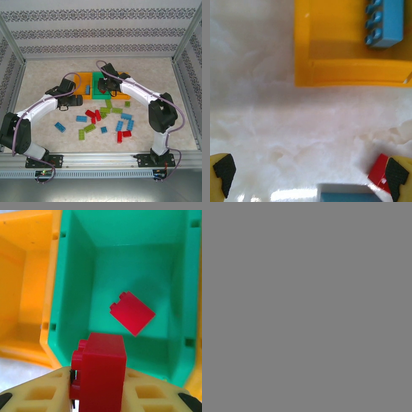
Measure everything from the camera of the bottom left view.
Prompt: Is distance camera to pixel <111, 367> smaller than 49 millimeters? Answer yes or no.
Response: No

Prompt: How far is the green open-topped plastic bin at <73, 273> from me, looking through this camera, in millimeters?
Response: Around 170 millimeters

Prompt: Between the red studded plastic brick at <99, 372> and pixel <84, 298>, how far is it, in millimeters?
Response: Around 142 millimeters

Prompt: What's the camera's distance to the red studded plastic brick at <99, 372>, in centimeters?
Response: Around 7 centimeters

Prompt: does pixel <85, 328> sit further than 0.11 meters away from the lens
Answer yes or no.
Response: Yes

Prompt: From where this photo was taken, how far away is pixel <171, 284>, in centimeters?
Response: Around 20 centimeters

